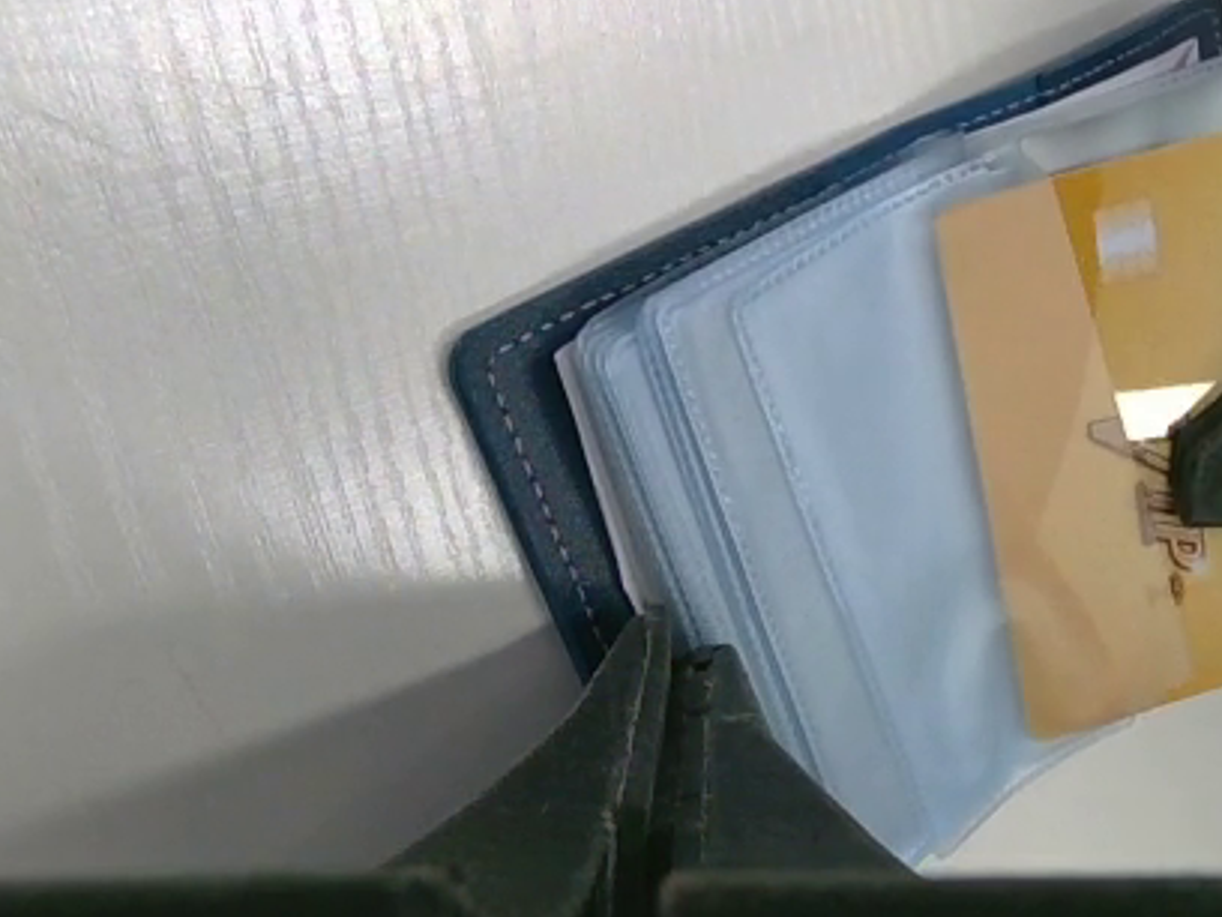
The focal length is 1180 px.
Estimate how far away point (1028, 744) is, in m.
0.19
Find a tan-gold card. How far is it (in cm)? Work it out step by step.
Position in the image: (1100, 636)
Edge pixels: (1016, 190), (1115, 717)
Apparent size = sqrt((1115 - 1016)^2 + (717 - 190)^2) = 536 px
Physical size ≈ 8.4 cm
Depth = focal length * physical size / apparent size = 1180 * 8.4 / 536 = 18.5 cm
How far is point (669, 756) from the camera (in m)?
0.10
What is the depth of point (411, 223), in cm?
12.8
